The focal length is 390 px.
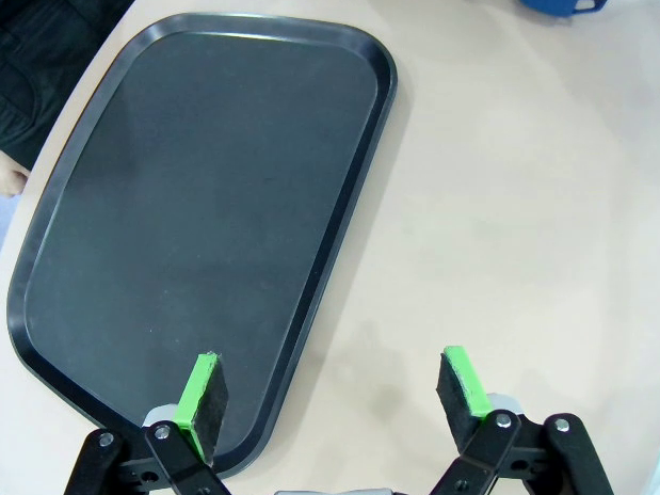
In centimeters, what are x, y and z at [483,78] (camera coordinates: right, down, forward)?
(11.8, -13.1, 26.3)

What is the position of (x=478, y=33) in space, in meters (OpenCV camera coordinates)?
(0.124, -0.180, 0.273)

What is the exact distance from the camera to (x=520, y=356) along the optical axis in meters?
0.215

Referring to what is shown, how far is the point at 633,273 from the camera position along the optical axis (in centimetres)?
21.5

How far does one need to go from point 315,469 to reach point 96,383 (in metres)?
0.172

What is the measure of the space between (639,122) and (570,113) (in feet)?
0.243

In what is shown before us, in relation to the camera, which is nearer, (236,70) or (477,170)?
(477,170)

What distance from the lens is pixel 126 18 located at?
0.339 m

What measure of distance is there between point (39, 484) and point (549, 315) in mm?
439

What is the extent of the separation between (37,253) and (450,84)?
37.3 centimetres

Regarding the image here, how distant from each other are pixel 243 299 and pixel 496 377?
6.58 inches

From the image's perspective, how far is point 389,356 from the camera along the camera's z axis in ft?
0.741

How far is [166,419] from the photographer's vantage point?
9.8cm

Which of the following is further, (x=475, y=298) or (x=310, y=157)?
(x=310, y=157)

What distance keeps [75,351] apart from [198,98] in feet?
0.738

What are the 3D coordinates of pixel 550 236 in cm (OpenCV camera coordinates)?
(14.8, -0.8, 23.0)

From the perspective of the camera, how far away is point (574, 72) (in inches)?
10.05

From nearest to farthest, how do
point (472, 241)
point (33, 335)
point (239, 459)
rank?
point (239, 459) → point (472, 241) → point (33, 335)

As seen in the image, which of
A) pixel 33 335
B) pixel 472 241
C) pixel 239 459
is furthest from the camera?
pixel 33 335

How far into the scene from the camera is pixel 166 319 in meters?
0.245

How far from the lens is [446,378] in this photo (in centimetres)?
12.6

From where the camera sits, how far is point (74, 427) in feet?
0.780

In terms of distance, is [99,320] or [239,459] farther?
[99,320]
